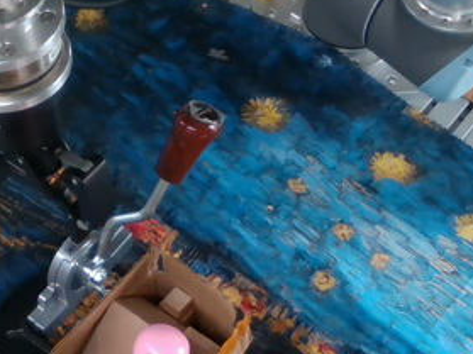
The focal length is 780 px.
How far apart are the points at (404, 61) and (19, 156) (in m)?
0.532
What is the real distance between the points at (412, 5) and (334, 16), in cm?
13.2
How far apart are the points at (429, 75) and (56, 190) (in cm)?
50.8
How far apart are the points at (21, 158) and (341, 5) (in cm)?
53.8
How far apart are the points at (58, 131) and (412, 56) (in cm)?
51.1
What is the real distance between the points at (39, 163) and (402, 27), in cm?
50.7
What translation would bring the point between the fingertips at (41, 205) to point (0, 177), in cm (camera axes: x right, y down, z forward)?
-3.5, -2.5, 0.6
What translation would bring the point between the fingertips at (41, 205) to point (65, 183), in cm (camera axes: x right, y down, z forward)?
3.0, -1.0, -6.9
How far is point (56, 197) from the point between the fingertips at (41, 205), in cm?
7.7
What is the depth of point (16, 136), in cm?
52.0
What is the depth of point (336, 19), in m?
0.957
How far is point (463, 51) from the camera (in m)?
0.850
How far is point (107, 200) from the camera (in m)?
0.581
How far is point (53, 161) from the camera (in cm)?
55.2
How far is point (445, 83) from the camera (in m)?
0.874
